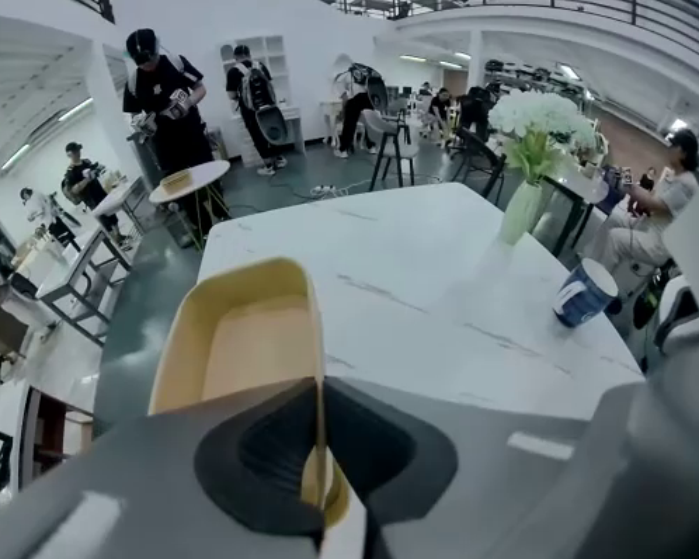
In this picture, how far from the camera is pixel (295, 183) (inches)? roughly 93.5 in
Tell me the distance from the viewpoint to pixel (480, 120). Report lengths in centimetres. roughly 252.4 cm
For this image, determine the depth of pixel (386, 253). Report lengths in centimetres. roughly 36.9 cm
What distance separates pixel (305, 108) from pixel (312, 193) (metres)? roughly 2.122 m
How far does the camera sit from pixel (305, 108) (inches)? roughly 116.5 in
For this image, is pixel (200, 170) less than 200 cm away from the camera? yes
